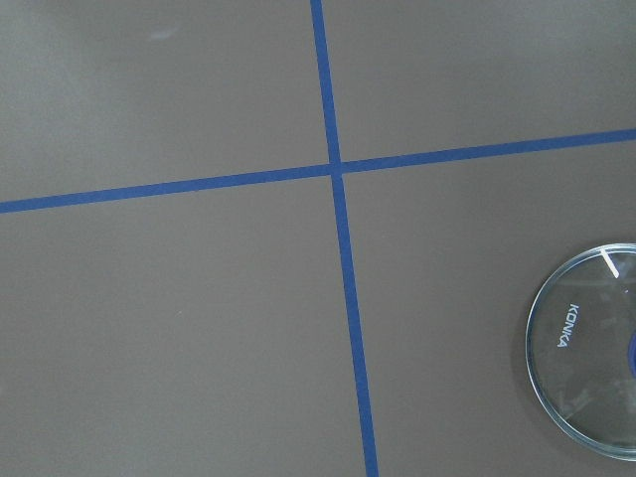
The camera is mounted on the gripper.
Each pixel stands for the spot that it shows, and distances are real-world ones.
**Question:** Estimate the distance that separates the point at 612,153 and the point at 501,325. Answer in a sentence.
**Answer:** The point at 612,153 and the point at 501,325 are 7.1 inches apart.

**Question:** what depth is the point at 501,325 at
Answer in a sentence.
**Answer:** The range from the camera to the point at 501,325 is 15.3 inches.

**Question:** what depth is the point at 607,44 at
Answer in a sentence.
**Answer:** The range from the camera to the point at 607,44 is 16.1 inches.

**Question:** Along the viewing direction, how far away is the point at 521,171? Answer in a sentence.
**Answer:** The distance from the camera to the point at 521,171 is 15.8 inches.

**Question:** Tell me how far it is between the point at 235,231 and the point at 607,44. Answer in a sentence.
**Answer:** The direct distance between the point at 235,231 and the point at 607,44 works out to 14.6 inches.

